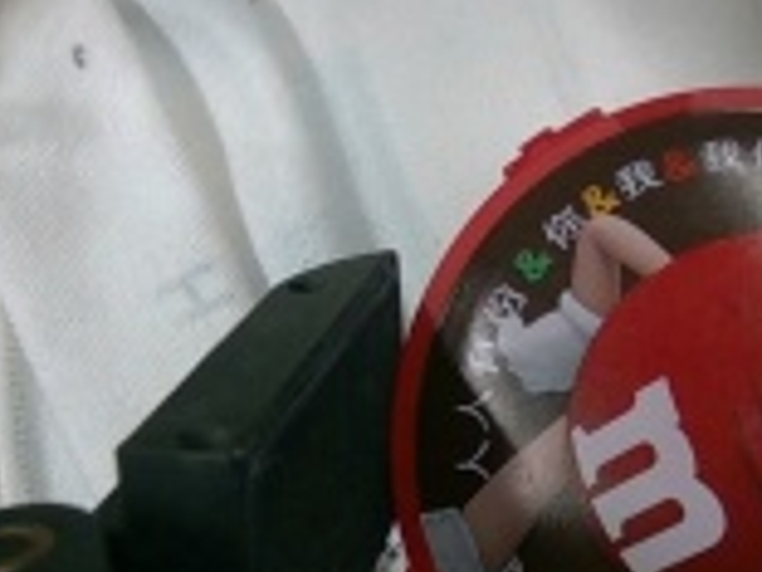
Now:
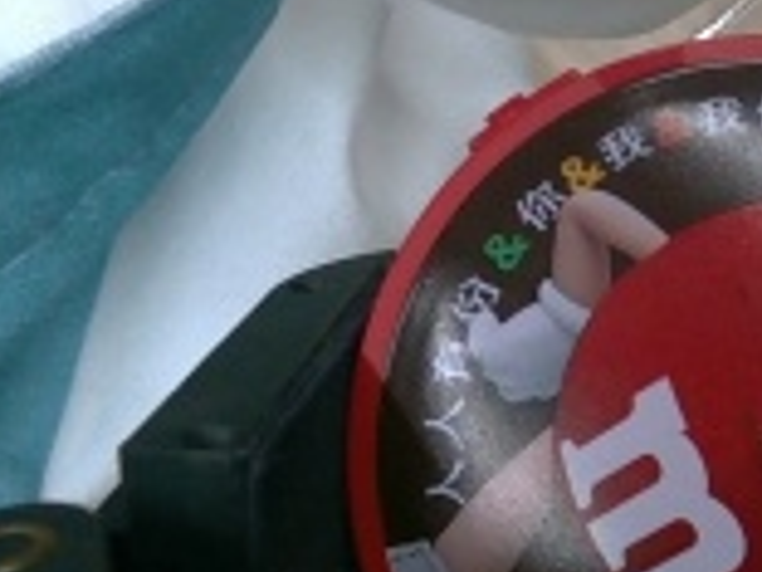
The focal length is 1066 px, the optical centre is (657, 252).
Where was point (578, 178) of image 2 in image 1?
moved
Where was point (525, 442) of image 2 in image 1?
moved
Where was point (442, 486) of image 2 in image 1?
moved
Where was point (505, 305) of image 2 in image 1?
moved
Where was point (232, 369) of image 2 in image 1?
on the gripper
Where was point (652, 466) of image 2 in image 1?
moved
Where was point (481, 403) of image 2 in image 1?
moved
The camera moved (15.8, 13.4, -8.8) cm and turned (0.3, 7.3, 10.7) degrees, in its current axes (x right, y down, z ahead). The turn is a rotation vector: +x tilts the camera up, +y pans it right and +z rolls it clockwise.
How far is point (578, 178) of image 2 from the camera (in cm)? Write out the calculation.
Same point in image 1: it moved, so can't triangulate
Depth by eye ≈ 7.9 cm
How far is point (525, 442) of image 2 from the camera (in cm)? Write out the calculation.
Same point in image 1: it moved, so can't triangulate
Depth by eye ≈ 7.8 cm
